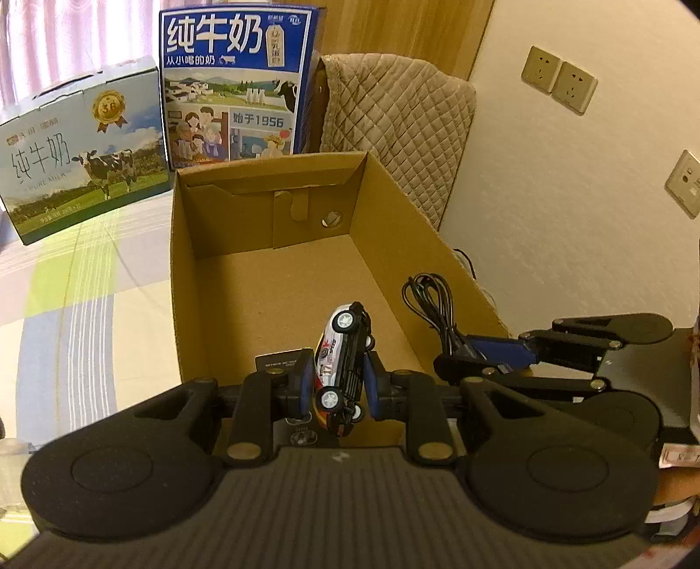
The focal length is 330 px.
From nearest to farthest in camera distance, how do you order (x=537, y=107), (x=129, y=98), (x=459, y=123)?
(x=129, y=98), (x=537, y=107), (x=459, y=123)

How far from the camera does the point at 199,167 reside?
287 mm

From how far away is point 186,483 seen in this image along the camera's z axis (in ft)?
0.15

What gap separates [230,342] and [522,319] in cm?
69.9

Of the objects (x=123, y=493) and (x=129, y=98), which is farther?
(x=129, y=98)

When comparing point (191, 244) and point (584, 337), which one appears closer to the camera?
point (584, 337)

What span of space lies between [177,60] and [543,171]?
2.309 ft

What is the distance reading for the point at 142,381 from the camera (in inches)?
10.49

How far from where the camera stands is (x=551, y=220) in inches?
23.25

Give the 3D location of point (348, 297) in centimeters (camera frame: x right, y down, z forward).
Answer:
(0.9, 2.1, 37.4)

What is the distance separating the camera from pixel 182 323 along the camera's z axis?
0.20 m

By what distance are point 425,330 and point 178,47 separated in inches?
18.83

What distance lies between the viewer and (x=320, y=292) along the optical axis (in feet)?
1.22

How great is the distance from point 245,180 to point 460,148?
2.005 ft

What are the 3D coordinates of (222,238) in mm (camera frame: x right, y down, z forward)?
(-138, -48, 362)

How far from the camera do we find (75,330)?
27.7 cm

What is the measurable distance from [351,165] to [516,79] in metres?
0.53

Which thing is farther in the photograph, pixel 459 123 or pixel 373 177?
pixel 459 123

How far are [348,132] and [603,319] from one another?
535mm

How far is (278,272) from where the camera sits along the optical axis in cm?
38.2

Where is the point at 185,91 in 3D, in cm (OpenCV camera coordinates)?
(-22.1, -26.9, 37.4)

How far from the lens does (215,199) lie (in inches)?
12.53

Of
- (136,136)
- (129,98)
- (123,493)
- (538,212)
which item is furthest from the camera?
(538,212)
